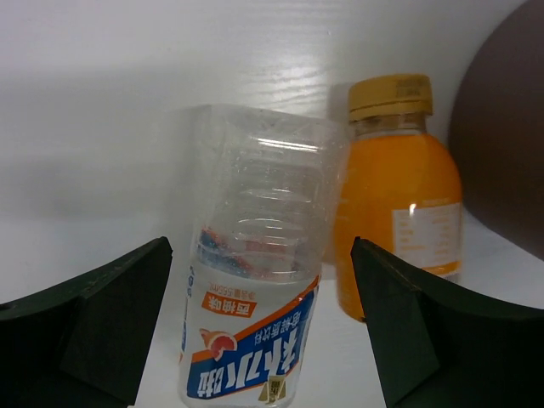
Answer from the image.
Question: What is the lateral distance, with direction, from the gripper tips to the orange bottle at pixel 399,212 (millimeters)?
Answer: Lining my fingers up with the orange bottle at pixel 399,212 takes a sideways move of 63mm to the right.

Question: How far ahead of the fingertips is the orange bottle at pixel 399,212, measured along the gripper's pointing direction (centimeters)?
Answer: Depth-wise, along the approach, the orange bottle at pixel 399,212 lies in front of the fingers by 1.1cm.

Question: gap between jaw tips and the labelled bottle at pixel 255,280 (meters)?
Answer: Measured at the fingertips, my distance to the labelled bottle at pixel 255,280 is 0.016m.

